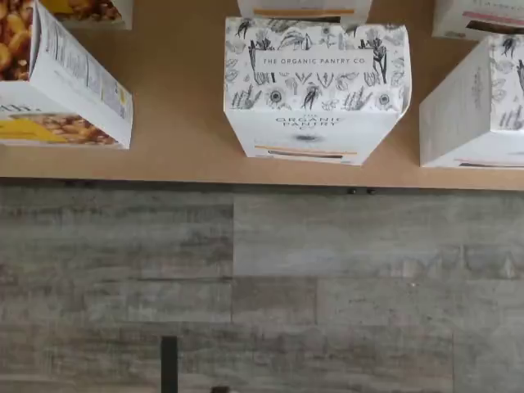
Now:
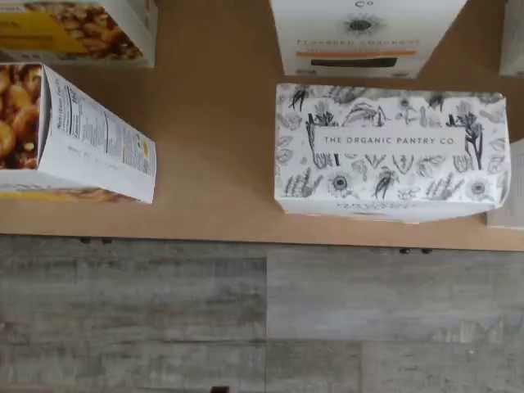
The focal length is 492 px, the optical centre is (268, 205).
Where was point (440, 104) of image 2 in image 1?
[353, 31]
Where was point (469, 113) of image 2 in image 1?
[376, 38]
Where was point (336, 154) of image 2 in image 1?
[272, 73]
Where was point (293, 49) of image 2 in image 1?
[250, 6]
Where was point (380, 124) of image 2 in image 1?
[307, 48]
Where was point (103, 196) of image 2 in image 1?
[84, 131]
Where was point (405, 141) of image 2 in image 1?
[327, 61]
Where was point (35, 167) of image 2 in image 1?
[27, 79]
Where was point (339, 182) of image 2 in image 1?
[275, 95]
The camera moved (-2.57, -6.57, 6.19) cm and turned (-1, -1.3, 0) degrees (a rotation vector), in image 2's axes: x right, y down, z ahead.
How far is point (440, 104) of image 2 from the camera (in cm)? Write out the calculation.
Match in image 1: (353, 31)
Lens distortion: small
Corrected for the turn = (353, 31) rotated by (1, 1.3, 0) degrees = (365, 21)
Disparity in y = 21 − 104 = -83 px
Pixels from centre = 21 − 205 = -184 px
Depth = (focal length × move down − pixels from centre × move ahead) / disparity = (492 × (-6.57) − (-184) × 6.19) / (-83) = (-3232.44 − (-1138.96)) / (-83) = -2093.48 / (-83) = 25.2 cm
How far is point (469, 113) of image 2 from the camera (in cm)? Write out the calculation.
Match in image 1: (376, 38)
Lens distortion: small
Corrected for the turn = (376, 38) rotated by (1, 1.3, 0) degrees = (388, 27)
Disparity in y = 27 − 113 = -86 px
Pixels from centre = 27 − 205 = -178 px
Depth = (focal length × move down − pixels from centre × move ahead) / disparity = (492 × (-6.57) − (-178) × 6.19) / (-86) = (-3232.44 − (-1101.82)) / (-86) = -2130.62 / (-86) = 24.8 cm
